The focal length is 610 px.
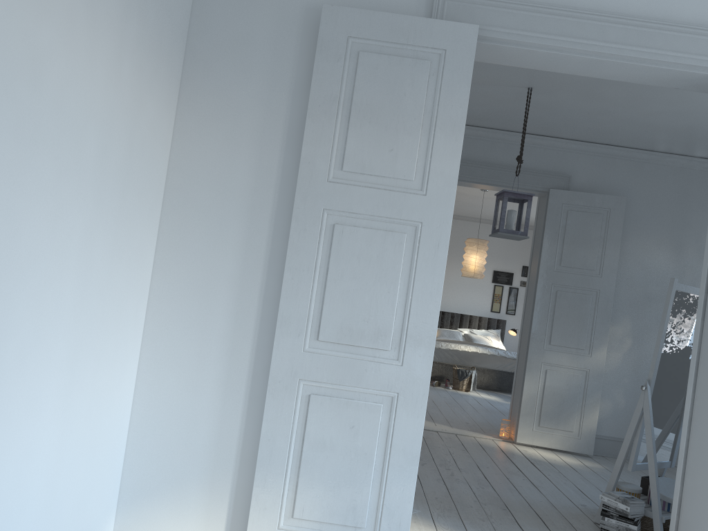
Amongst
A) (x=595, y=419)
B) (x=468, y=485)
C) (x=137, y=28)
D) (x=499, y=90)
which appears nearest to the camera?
(x=137, y=28)

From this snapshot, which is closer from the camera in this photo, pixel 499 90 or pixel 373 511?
pixel 373 511

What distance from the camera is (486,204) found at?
9627 mm

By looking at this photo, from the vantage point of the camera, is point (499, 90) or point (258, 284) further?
point (499, 90)

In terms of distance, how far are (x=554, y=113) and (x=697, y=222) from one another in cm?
190

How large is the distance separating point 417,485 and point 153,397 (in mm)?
1967

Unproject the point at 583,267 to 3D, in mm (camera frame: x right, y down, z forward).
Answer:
(2065, -86, 5524)

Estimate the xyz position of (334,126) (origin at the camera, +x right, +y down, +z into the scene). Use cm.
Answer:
(-8, -63, 258)

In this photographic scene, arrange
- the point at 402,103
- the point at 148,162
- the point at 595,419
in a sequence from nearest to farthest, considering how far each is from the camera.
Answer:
1. the point at 148,162
2. the point at 402,103
3. the point at 595,419

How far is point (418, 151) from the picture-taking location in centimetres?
258

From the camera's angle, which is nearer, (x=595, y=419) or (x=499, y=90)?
(x=499, y=90)

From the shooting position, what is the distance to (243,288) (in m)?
2.63

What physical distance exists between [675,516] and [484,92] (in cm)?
316

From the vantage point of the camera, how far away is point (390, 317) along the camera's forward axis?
8.38 feet

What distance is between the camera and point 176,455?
103 inches

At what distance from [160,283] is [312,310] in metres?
0.68

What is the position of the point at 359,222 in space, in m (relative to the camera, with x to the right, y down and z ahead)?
(0.02, -0.23, 2.57)

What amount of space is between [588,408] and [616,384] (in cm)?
41

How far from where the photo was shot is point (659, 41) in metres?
2.63

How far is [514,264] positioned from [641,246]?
18.4ft

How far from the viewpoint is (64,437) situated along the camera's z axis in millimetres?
2013

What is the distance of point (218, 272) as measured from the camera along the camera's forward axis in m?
2.63

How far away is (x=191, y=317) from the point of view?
8.63ft
